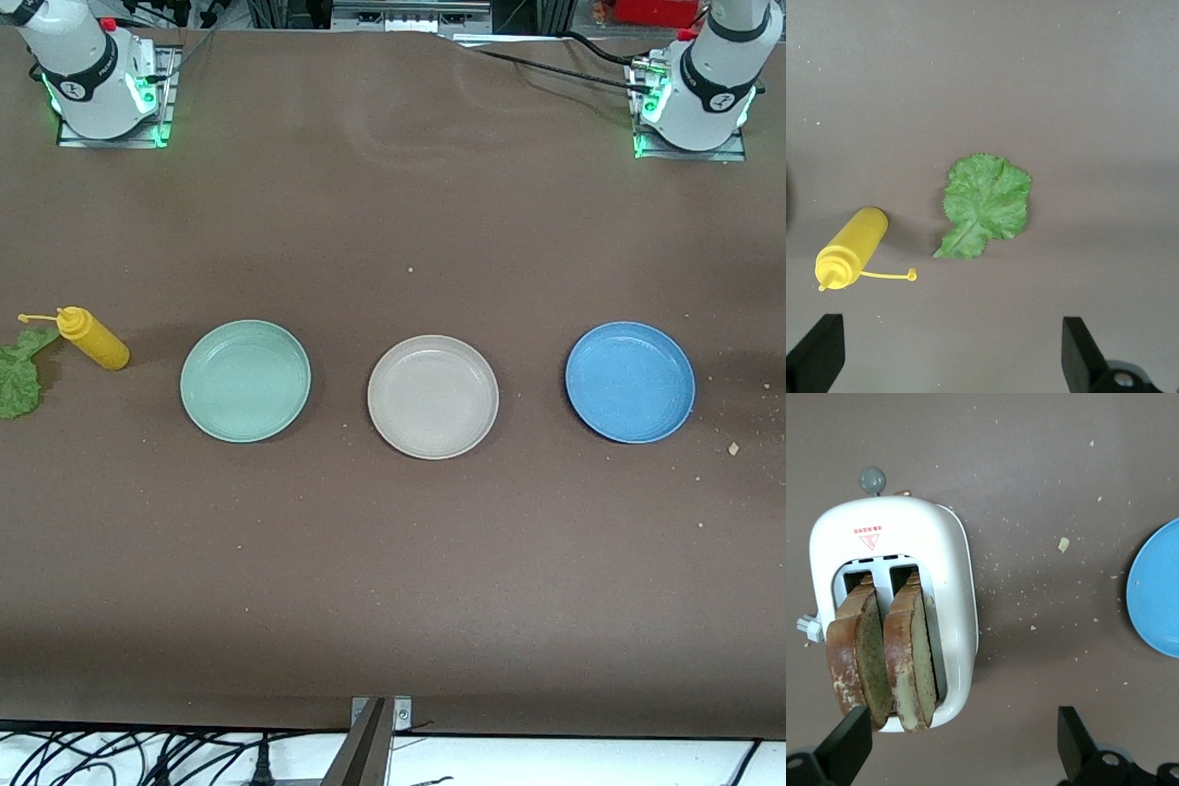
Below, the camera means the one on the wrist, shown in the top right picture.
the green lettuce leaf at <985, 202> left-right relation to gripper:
right
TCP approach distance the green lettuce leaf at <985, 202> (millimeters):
336
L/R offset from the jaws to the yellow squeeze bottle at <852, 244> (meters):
0.127 left
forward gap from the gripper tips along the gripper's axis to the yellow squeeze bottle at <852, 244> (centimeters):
23.8
